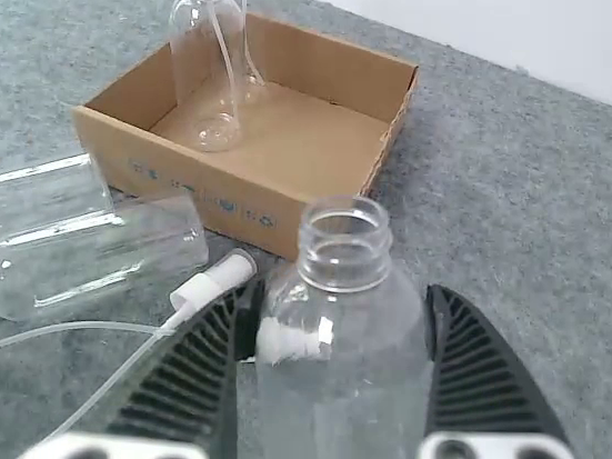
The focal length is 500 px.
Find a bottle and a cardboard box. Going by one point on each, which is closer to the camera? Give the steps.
Bottle: at (342, 363), depth ≈ 10.8 cm
Cardboard box: at (318, 141), depth ≈ 35.6 cm
Comparison: 10.8 < 35.6
Closer to the camera: bottle
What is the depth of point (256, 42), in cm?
35.3
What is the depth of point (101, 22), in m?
0.423
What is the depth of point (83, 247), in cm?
27.0
